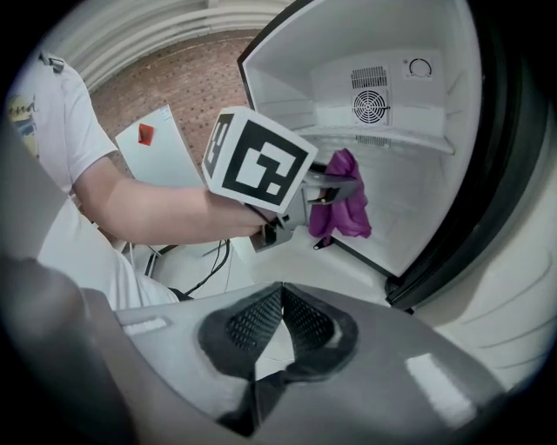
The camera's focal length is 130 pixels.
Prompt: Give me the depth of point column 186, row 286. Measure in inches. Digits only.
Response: 40.2

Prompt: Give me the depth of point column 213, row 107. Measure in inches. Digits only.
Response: 42.6

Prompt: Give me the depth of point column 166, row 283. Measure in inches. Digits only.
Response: 42.8

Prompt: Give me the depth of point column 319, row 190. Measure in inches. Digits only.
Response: 5.8

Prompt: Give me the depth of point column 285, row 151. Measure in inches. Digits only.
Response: 3.4

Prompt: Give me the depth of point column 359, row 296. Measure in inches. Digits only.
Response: 8.0

